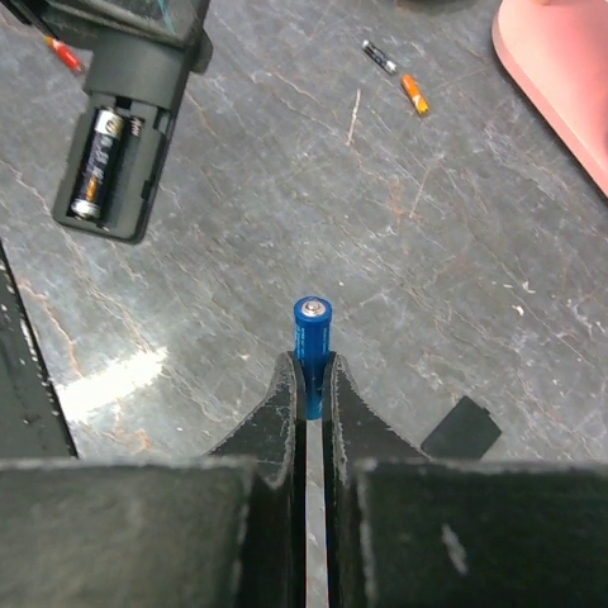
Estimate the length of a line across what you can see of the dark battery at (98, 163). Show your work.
Physical size ≈ 4.5 cm
Opposite edges: (82, 219), (114, 111)
Apparent size = sqrt((114 - 82)^2 + (219 - 111)^2) = 113 px
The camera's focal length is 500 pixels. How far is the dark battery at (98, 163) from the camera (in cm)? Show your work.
Distance = focal length * physical size / apparent size = 500 * 4.5 / 113 = 19.9 cm
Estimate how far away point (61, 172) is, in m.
0.39
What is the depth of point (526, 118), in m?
0.50
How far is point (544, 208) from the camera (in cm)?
46.4
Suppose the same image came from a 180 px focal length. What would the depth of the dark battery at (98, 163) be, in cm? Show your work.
Distance = focal length * physical size / apparent size = 180 * 4.5 / 113 = 7.2 cm
